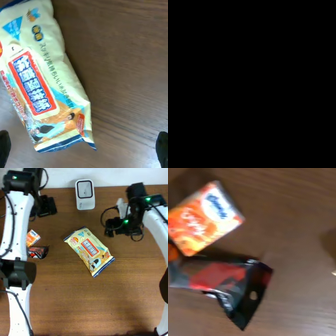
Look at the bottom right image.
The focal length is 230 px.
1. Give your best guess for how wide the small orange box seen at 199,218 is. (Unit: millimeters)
53
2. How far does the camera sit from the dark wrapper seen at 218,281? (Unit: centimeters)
25.5
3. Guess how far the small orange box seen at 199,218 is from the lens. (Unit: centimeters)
23.9
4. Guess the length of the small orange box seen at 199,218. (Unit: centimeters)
7.6
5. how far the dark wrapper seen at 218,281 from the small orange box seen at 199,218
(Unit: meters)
0.073
